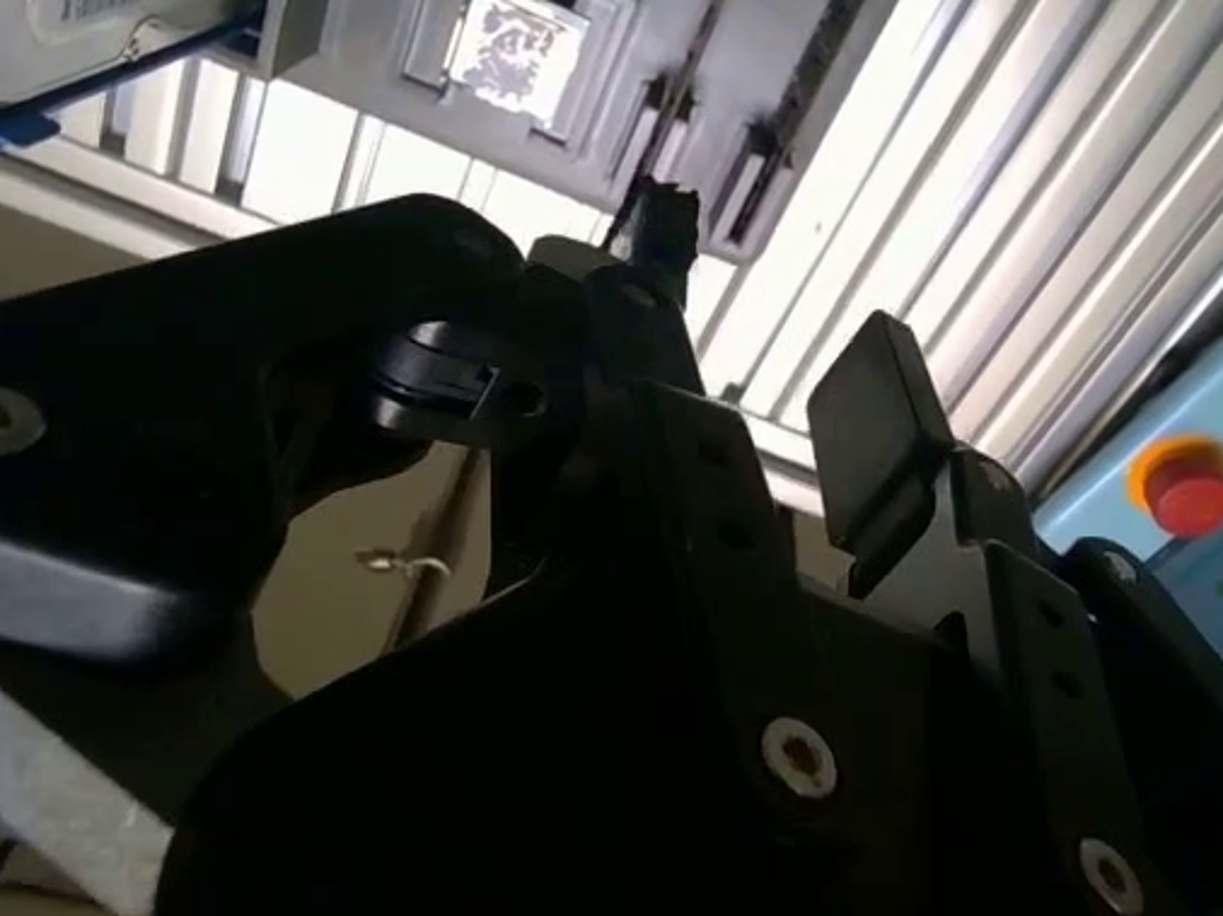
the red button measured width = 3 cm
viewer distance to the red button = 34 cm
